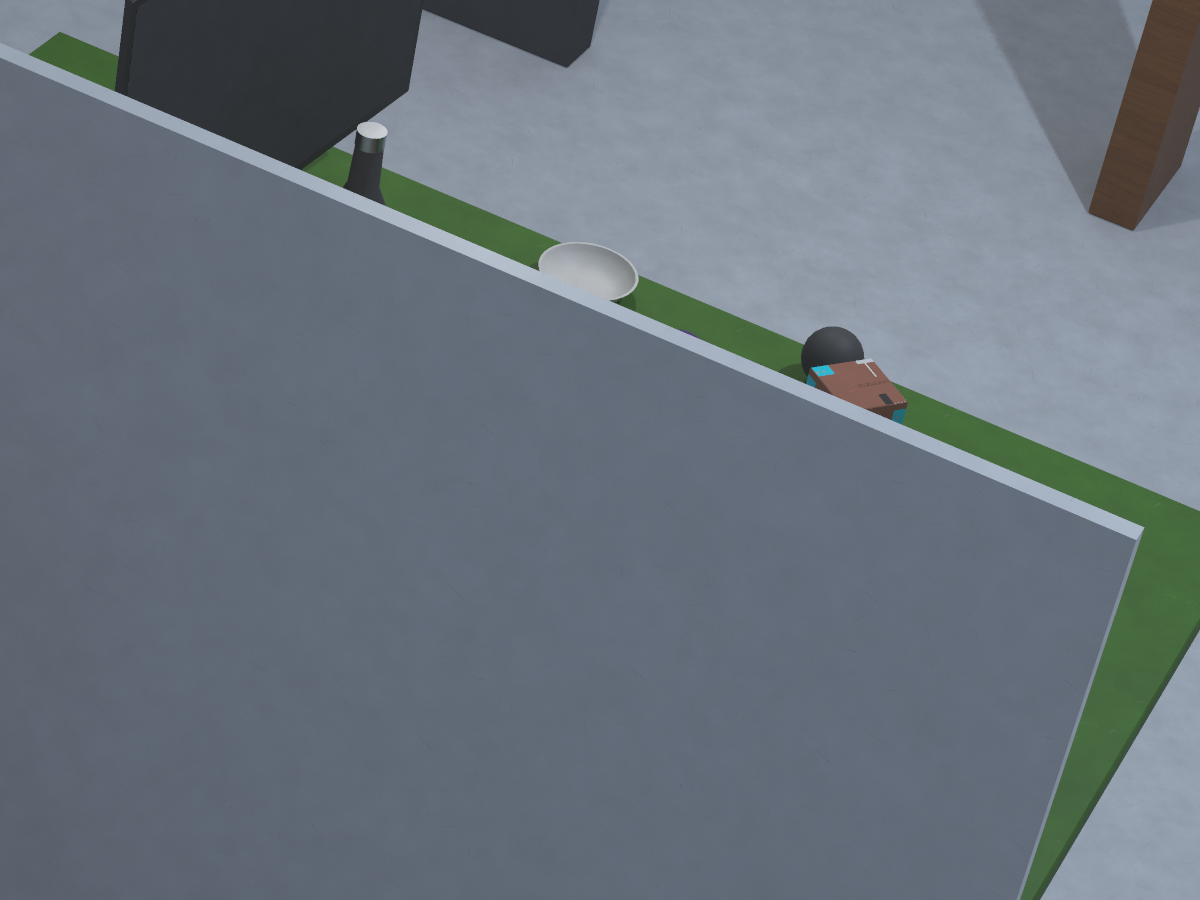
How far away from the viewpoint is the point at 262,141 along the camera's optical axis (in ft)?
12.581

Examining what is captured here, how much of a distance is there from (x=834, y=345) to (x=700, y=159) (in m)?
1.787

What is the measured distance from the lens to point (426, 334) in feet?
10.333

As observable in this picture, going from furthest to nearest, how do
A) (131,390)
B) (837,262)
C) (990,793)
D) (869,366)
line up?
(837,262), (869,366), (131,390), (990,793)

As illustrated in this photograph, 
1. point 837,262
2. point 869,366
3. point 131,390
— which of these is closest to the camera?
point 131,390

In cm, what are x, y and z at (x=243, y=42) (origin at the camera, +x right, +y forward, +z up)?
(-35.0, 369.8, 40.0)

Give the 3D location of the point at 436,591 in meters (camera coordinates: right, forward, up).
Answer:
(-0.143, 3.286, -0.123)

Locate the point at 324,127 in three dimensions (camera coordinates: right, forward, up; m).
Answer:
(-0.289, 3.956, 0.339)

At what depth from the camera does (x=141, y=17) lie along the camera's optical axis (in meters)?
3.486

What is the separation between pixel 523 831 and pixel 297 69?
892 mm

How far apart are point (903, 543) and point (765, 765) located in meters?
0.284

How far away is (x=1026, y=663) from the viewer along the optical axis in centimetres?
304.5

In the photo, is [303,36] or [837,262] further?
[837,262]

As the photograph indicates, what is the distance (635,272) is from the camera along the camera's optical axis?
4.045 meters

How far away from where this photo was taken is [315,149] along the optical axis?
3959 millimetres

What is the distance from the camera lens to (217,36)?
11.948ft

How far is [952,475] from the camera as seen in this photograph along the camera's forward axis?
298.6 cm

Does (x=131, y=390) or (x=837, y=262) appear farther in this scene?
(x=837, y=262)

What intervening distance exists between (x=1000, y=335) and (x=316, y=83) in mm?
1799

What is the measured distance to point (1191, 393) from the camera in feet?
17.772

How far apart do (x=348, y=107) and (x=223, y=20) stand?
367 mm

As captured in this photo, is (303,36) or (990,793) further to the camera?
(303,36)

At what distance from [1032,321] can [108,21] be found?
1466 mm
